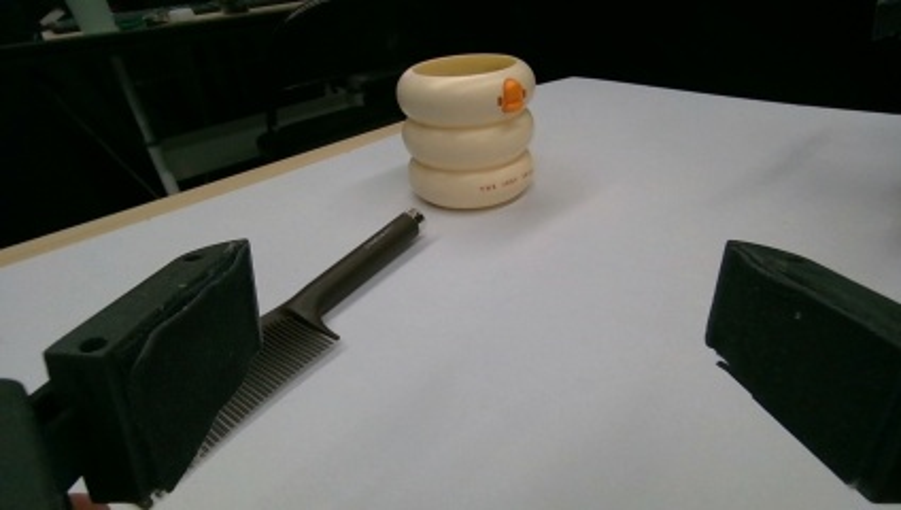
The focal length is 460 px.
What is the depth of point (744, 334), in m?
0.081
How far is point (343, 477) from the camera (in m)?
0.181
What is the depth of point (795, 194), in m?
0.343
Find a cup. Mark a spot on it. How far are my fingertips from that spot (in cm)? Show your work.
Where the fingertips would meet: at (491, 263), depth ≈ 11.2 cm
Cup: at (464, 92), depth ≈ 30.7 cm
Ahead = object depth - fingertip depth = 30.7 - 11.2 = 19.5 cm
Right of the fingertips ≈ -0.1 cm
Down from the fingertips ≈ -11.1 cm
Distance = √(ahead² + right² + down²) = √(19.5² + (-0.1)² + (-11.1)²) = 22.4 cm
